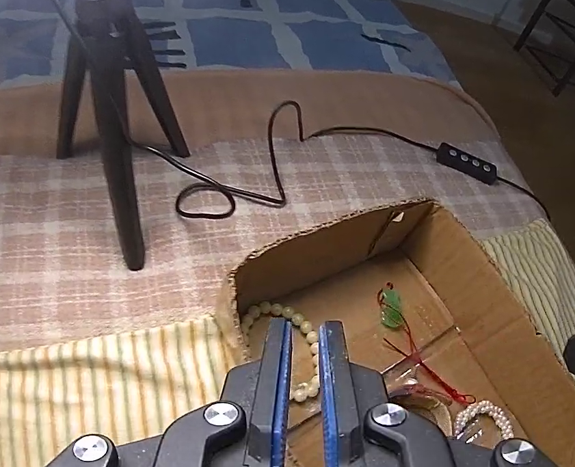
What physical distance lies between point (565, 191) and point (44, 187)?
50.12 inches

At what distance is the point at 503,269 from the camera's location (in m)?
0.339

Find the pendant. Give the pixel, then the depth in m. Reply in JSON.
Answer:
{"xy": [391, 309], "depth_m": 0.288}

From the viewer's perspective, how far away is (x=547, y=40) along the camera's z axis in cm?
181.2

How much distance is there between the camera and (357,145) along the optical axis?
391 millimetres

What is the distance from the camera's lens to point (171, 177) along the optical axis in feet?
1.073

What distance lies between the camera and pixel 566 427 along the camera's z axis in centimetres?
22.4

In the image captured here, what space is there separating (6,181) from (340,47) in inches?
17.30

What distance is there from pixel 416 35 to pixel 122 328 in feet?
2.073

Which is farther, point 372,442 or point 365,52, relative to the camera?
point 365,52

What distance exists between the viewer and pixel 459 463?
6.8cm

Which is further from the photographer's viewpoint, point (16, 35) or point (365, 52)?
point (365, 52)

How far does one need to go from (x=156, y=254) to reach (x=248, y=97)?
195 millimetres

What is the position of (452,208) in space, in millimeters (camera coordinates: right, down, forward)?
(156, -23, 377)

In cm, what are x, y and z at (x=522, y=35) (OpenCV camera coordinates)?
(105.3, -88.9, 153.4)

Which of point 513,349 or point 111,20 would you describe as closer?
point 111,20

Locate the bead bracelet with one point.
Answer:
[262, 309]

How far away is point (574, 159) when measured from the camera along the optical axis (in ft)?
3.866

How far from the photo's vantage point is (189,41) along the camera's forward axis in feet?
1.523
